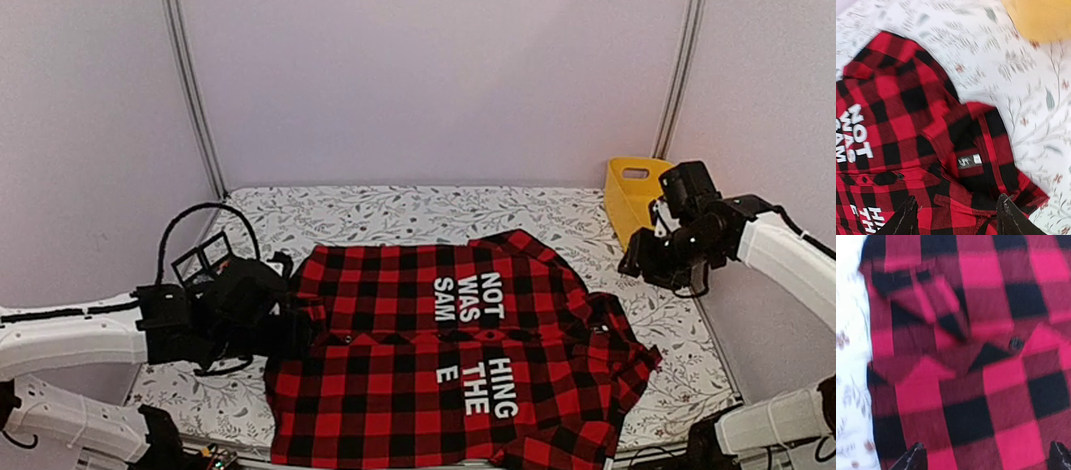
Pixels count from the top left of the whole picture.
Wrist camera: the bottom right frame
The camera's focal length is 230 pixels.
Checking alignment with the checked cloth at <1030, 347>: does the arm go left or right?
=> right
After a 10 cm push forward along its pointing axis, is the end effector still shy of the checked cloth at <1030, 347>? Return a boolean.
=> true
